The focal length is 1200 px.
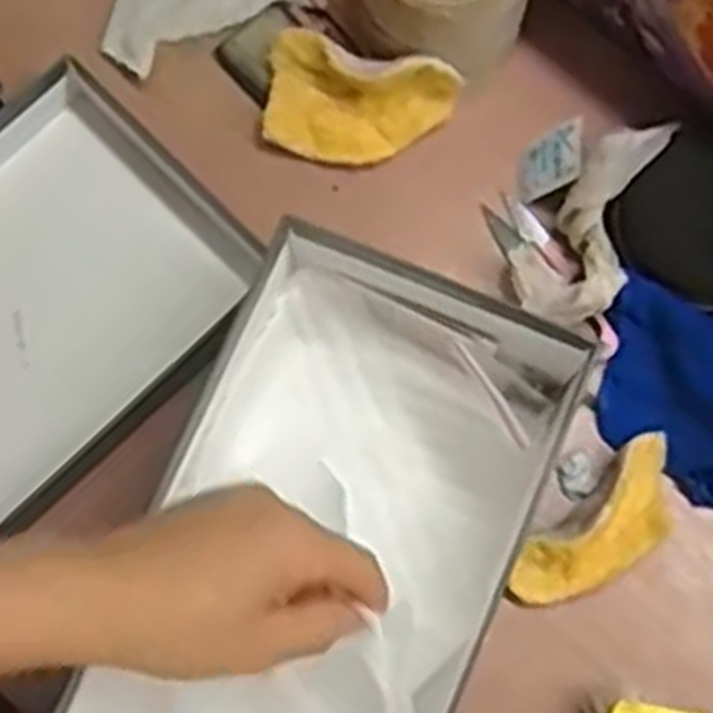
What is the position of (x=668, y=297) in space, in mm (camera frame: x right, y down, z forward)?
(158, -29, 608)

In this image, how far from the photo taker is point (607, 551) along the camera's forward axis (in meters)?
0.586

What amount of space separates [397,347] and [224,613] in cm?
21.3

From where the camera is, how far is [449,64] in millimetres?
637

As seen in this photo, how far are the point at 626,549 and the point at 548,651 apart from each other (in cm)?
6.3

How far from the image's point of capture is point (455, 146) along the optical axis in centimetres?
65.3

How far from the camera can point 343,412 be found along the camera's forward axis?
0.605 meters

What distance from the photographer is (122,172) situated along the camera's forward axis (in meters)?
0.640

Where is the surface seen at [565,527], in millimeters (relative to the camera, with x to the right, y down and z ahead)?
(103, 85, 588)

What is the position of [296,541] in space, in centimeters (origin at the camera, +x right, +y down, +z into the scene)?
(-2.2, 6.9, 44.1)

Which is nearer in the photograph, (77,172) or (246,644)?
(246,644)

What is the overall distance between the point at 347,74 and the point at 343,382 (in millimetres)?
164

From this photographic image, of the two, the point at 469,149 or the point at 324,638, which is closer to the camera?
the point at 324,638

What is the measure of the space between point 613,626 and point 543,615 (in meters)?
0.036

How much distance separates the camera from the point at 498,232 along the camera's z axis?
0.636m

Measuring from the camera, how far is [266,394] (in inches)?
23.67

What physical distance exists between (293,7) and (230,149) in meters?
0.087

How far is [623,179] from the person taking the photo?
60.5 centimetres

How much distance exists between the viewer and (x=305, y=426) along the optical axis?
60.4cm

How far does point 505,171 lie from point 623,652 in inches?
10.21
